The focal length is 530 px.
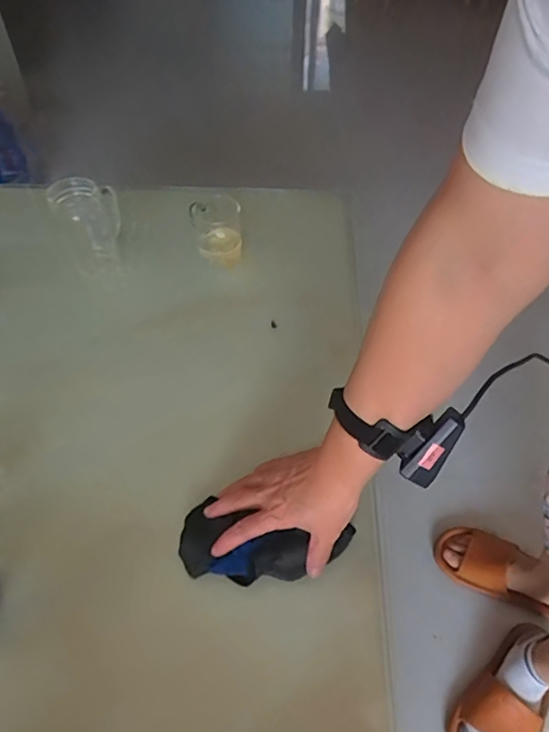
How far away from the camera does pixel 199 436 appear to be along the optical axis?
835mm

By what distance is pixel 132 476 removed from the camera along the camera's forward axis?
30.66 inches

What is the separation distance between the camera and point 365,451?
448 millimetres

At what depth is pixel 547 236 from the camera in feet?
1.02

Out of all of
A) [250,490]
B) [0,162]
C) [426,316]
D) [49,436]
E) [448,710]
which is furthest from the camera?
[0,162]

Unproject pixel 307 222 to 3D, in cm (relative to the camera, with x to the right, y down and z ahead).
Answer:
(5.4, -23.3, 86.2)

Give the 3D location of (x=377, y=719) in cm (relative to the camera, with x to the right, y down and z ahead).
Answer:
(15.8, 54.5, 82.0)

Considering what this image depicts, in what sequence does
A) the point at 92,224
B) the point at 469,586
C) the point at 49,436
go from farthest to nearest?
1. the point at 469,586
2. the point at 92,224
3. the point at 49,436

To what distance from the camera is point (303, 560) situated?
538 mm

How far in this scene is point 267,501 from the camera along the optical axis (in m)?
0.52

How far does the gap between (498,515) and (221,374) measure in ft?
2.22

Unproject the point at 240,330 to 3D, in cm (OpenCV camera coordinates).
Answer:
(-5.4, -5.6, 83.3)

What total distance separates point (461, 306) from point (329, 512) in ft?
0.78

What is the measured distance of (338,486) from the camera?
1.584 ft

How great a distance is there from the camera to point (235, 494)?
0.56 meters

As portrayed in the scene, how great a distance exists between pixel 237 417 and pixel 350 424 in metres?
0.43

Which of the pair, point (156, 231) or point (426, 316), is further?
point (156, 231)

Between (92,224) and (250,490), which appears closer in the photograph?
(250,490)

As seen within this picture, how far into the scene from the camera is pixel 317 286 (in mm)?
877

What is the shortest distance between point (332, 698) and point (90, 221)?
0.81 meters

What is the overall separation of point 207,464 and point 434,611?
1.725 feet

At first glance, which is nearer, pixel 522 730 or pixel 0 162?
pixel 522 730

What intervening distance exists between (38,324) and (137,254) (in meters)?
0.20
